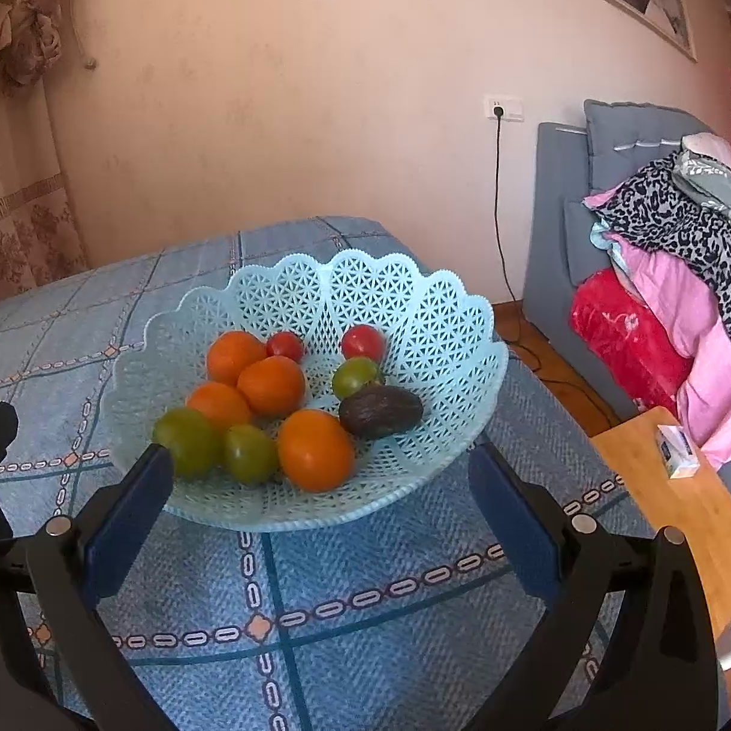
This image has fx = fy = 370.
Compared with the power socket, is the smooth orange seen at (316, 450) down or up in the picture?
Down
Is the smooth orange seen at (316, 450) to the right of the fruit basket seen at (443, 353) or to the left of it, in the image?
Left
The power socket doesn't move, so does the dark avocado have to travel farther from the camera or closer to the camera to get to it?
Farther
